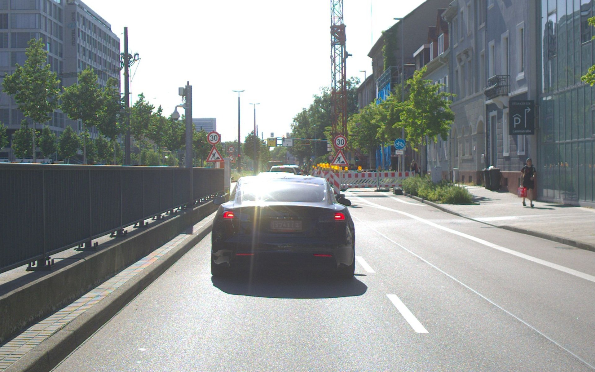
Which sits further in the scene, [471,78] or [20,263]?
[471,78]

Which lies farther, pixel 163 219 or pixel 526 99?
pixel 526 99

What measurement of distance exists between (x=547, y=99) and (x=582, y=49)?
6.39 meters

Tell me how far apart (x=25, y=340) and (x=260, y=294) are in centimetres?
497

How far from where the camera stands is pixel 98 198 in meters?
12.7

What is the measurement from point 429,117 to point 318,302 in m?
44.0

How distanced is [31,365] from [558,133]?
39.9 metres

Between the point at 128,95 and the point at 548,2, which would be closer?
the point at 548,2

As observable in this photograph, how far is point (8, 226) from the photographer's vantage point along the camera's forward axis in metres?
8.82

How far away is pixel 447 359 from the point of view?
882 cm

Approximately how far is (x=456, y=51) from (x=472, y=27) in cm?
473

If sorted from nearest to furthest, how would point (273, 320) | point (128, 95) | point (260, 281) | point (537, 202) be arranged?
point (273, 320) < point (260, 281) < point (537, 202) < point (128, 95)

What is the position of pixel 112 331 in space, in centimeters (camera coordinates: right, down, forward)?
(-170, 137, 986)

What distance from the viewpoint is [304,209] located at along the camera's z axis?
44.5ft

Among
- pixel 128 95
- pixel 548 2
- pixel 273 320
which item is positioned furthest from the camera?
pixel 128 95

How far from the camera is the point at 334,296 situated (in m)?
12.9

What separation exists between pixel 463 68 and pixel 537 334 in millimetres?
60902

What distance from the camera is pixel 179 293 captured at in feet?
41.9

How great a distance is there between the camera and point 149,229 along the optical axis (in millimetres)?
16891

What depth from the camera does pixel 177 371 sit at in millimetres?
8048

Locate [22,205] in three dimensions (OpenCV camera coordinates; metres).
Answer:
(-2.36, 0.20, 9.18)

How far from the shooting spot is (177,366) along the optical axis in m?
8.12

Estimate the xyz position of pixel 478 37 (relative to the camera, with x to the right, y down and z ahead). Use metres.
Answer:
(10.84, -8.54, 62.94)
